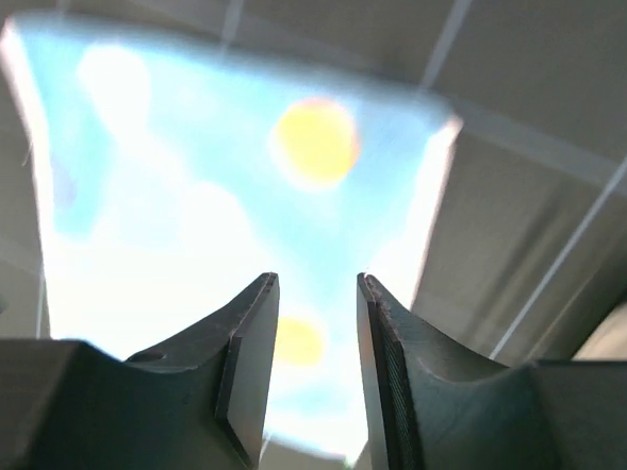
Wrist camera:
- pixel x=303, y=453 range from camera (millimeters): 329
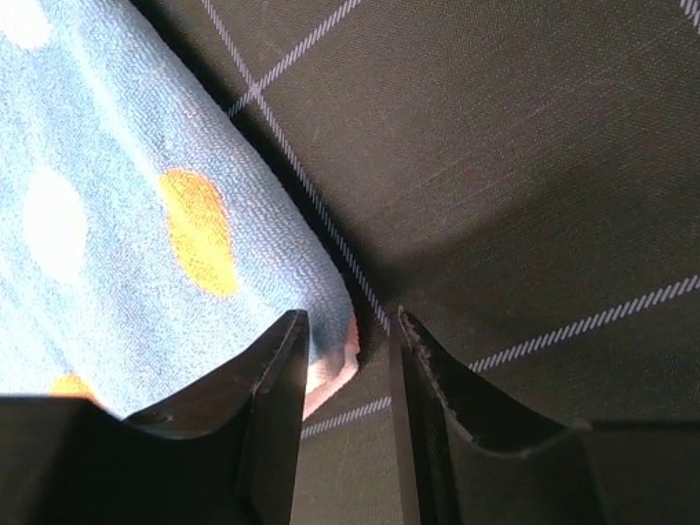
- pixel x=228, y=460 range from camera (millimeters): 61
